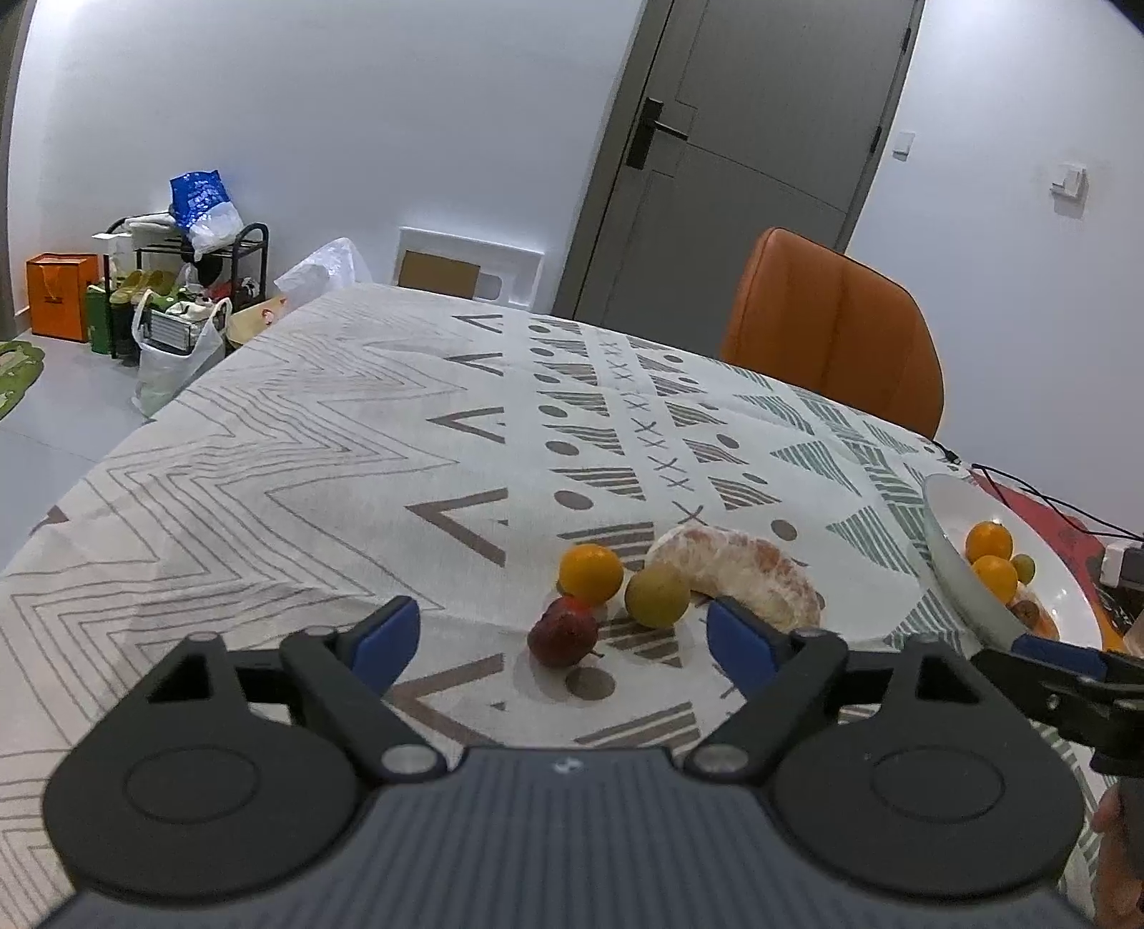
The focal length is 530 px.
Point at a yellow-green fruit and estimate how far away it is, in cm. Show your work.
Position in the image: (656, 595)
Opposite edges: (643, 625), (671, 567)
Span in pixels = √((671 - 643)² + (625 - 567)²) = 64 px
Actual span ≈ 2.5 cm
Depth = focal length · actual span / span in pixels = 530 · 2.5 / 64 = 20.7 cm
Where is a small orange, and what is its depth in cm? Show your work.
Position in the image: (590, 574)
Opposite edges: (562, 557), (618, 591)
Span in pixels = √((618 - 562)² + (591 - 557)²) = 66 px
Actual span ≈ 2.6 cm
Depth = focal length · actual span / span in pixels = 530 · 2.6 / 66 = 20.9 cm
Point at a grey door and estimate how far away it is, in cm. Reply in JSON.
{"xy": [744, 151], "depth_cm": 136.2}
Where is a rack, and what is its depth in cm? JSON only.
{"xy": [179, 286], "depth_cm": 128.1}
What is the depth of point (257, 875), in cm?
3.5
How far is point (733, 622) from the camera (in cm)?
12.4
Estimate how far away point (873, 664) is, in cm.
8.4
